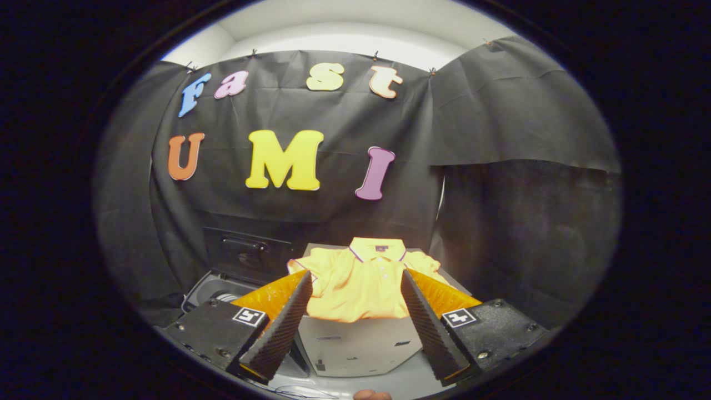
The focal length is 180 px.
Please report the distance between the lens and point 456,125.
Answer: I'd estimate 0.663 m.
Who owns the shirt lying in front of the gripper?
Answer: The photo can't tell us who owns the shirt.
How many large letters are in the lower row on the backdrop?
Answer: Three letters
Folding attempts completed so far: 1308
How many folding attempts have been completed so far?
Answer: 1308 attempts
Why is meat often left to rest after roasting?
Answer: Resting lets the juices settle back through the meat, so less runs out when it's carved.
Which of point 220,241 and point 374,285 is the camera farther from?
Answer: Point 220,241 is further.
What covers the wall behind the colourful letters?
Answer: The letters are hung on black fabric that covers the wall.
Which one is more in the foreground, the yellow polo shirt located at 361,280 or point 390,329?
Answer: Going with point 390,329.
